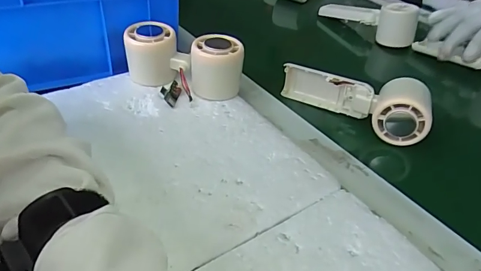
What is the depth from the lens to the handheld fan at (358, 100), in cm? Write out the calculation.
Opposite edges: (280, 93), (432, 112)
Physical span across the line of sight ≈ 16.8 cm
Span in the image = sqrt((432 - 280)^2 + (112 - 93)^2) = 153 px
Focal length ≈ 390 px
Distance from the camera = focal length * physical span / span in the image = 390 * 16.8 / 153 = 42.8 cm
